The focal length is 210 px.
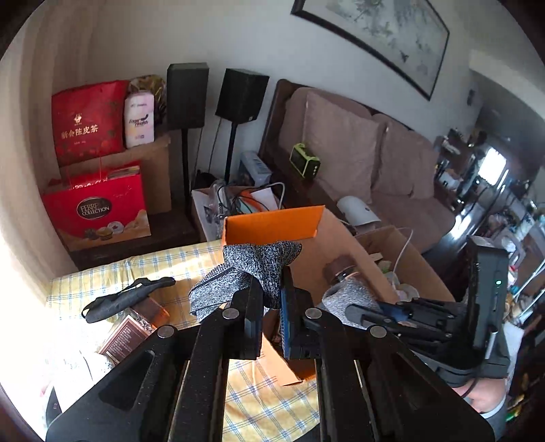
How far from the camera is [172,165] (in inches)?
34.17

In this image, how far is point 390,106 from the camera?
1294mm

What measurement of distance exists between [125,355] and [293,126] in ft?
3.38

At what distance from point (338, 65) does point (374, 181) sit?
782 millimetres

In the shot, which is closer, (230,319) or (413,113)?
(230,319)

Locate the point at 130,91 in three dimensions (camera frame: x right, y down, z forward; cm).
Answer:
(-41.0, -37.3, 42.5)

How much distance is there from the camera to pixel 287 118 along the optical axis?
966 mm

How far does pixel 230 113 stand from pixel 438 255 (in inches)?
68.45

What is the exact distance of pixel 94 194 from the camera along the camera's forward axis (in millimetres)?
409

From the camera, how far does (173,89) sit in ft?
1.69

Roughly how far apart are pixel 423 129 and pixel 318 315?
8.129 feet

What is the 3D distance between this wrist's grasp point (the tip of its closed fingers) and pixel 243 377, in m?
0.24

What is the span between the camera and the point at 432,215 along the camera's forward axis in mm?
1385

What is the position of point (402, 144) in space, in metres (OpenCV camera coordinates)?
(0.954, -0.538, 1.236)

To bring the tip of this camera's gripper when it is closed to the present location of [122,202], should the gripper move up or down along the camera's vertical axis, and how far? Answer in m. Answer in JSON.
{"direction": "up", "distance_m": 0.081}

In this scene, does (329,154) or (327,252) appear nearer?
(327,252)

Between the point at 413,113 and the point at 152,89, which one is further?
the point at 413,113

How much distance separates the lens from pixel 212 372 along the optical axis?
1.85 inches

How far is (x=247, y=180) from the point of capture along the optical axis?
1.05m

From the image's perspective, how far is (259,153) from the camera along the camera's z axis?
1.11 metres

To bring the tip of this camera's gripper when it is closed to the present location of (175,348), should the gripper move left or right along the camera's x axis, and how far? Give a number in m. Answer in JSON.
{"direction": "left", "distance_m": 0.034}

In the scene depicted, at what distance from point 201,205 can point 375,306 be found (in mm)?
634

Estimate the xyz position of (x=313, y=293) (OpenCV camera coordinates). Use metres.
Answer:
(0.086, 0.151, 0.402)

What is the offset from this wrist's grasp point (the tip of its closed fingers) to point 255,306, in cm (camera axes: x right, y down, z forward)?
(-0.7, 0.4, -4.4)

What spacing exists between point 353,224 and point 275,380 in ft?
2.42

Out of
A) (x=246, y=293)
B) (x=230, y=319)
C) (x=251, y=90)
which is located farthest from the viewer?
(x=251, y=90)

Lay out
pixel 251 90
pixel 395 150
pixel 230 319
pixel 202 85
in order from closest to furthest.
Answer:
pixel 230 319 < pixel 202 85 < pixel 251 90 < pixel 395 150
